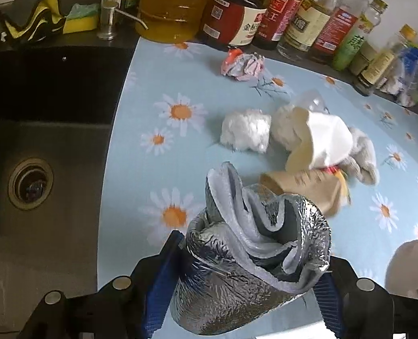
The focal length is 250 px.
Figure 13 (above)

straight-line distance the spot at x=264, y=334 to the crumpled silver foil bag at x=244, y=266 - 7 in
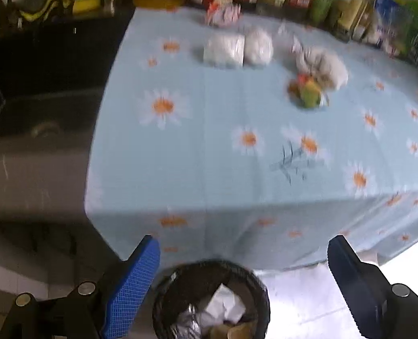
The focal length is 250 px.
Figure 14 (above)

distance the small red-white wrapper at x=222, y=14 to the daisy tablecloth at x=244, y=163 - 12 in
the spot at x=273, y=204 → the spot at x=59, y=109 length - 21 in
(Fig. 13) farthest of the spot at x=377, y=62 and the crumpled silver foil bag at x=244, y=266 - The spot at x=377, y=62
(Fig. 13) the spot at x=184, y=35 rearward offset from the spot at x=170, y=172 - 5 in
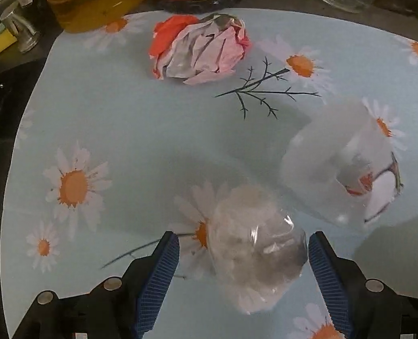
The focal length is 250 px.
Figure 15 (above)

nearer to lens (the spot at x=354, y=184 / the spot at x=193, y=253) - The spot at x=354, y=184
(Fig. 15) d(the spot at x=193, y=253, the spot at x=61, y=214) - 4 in
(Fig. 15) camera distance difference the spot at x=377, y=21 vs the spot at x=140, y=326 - 4 in
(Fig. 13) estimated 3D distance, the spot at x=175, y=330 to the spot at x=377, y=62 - 22 in
